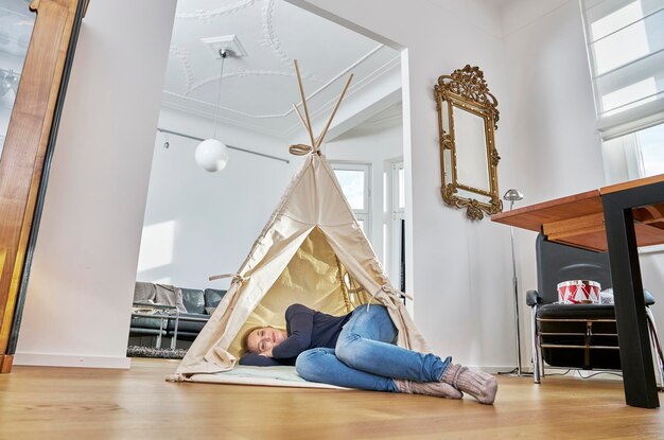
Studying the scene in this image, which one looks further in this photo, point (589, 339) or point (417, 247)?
point (417, 247)

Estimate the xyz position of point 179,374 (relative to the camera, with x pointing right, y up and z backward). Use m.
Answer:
(-0.51, -0.52, -1.58)

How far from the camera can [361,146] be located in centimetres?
625

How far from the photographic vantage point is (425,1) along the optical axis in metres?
3.72

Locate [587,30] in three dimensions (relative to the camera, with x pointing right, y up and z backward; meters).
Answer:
(1.93, 1.44, -3.55)

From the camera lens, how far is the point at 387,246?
5871 mm

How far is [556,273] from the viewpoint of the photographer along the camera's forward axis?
9.13 ft

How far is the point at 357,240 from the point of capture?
7.69ft

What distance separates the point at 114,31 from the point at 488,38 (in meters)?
3.07

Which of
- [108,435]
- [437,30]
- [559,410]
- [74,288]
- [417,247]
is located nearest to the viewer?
[108,435]

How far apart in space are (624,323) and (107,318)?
6.65 ft

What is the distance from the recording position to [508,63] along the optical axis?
4.13 metres

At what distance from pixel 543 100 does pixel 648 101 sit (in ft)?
2.60

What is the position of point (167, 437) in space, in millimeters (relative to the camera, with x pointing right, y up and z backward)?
(-240, -316, -681)

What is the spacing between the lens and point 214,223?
19.4 feet

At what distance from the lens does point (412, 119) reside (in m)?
3.35

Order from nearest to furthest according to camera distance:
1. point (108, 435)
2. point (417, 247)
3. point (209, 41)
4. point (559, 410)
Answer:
point (108, 435)
point (559, 410)
point (417, 247)
point (209, 41)

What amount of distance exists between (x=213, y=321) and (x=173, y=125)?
4.50m

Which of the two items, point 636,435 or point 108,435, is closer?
point 108,435

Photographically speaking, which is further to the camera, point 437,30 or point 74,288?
point 437,30

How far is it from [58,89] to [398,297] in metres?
1.64

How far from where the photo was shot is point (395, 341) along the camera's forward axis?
198 cm

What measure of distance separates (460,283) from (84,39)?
2694 millimetres
